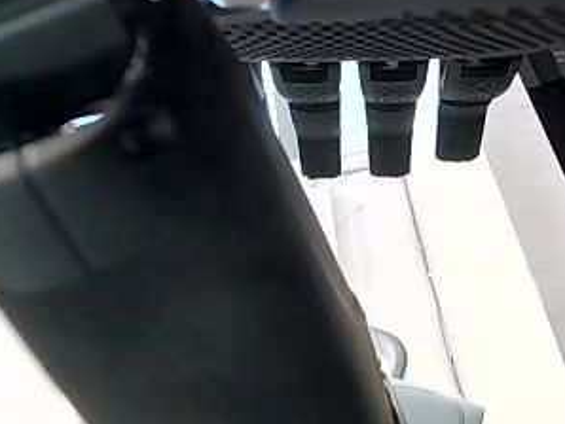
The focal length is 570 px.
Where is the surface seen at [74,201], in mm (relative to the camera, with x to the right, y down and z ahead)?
(-17, -1, 51)

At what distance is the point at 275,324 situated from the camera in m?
0.061

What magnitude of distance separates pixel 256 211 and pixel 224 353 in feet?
0.050

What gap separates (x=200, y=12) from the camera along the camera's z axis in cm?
5.8

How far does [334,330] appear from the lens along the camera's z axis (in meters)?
0.067

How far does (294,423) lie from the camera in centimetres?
6.6

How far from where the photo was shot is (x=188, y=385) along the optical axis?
0.061 meters

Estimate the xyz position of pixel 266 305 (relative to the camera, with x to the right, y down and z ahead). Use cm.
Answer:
(-0.2, 1.0, 6.0)

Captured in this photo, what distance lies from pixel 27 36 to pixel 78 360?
3.1cm

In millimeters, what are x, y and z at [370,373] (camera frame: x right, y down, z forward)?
(12, 22, 76)

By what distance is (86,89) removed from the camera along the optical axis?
0.054 metres

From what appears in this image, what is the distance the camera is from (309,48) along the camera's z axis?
8.2 centimetres

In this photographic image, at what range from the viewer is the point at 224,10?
0.065m

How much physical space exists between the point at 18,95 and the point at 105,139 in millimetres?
11

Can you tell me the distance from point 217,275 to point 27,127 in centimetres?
2.2

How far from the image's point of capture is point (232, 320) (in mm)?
59
